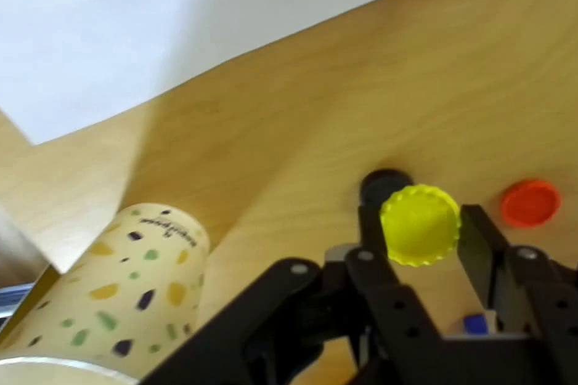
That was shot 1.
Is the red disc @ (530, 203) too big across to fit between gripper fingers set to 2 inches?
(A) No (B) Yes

(A)

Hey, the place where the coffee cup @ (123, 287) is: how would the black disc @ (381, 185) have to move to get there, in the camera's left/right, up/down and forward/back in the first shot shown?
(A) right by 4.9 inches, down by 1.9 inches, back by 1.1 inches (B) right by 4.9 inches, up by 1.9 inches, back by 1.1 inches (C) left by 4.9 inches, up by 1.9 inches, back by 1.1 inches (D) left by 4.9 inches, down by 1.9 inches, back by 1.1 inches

(D)

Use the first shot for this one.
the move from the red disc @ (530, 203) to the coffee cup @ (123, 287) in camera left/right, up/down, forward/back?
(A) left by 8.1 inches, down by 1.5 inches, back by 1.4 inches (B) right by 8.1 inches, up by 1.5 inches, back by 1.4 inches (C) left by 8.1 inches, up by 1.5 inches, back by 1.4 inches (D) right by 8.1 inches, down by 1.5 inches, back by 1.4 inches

(A)

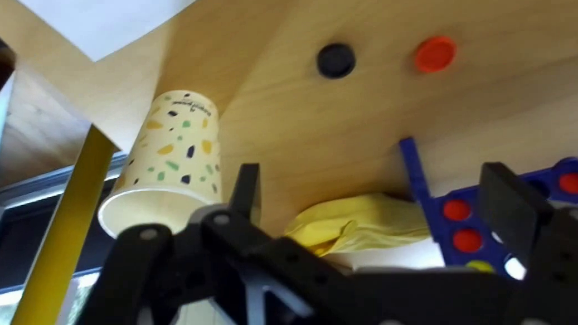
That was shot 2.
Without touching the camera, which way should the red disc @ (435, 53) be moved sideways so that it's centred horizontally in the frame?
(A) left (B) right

(A)

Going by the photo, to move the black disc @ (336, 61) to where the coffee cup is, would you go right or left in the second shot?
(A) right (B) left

(B)

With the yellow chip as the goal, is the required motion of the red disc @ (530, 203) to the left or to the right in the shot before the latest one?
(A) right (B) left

(B)

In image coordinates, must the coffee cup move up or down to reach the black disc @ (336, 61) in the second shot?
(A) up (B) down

(A)

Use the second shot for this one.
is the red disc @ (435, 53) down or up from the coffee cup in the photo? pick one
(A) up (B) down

(A)

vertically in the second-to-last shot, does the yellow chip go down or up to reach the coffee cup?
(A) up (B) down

(B)

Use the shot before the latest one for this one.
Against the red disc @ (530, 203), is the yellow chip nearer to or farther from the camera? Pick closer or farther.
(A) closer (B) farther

(A)

